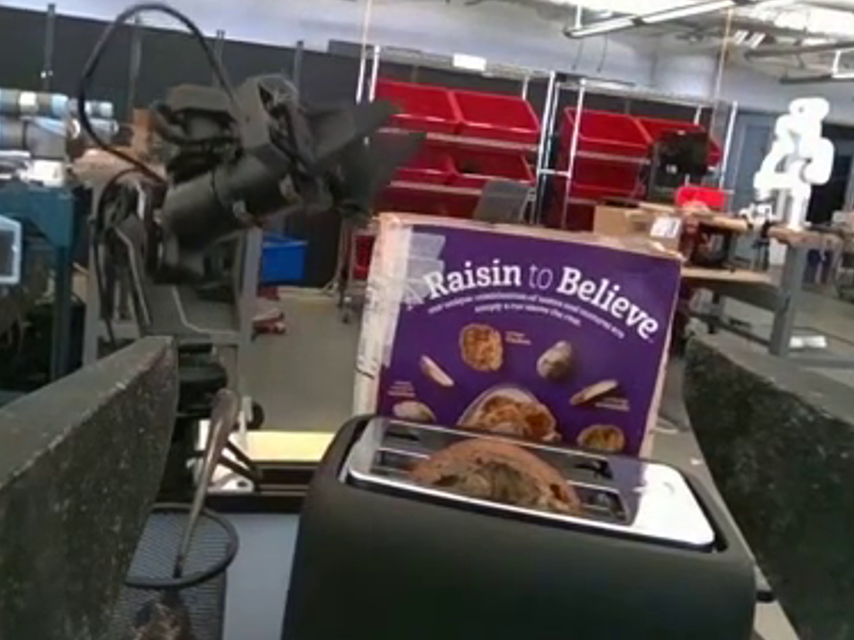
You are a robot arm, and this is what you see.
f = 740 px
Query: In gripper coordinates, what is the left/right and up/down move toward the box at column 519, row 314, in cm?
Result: 9.9 cm to the right; 17.1 cm down
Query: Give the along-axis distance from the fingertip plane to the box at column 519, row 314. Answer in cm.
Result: Approximately 35.8 cm
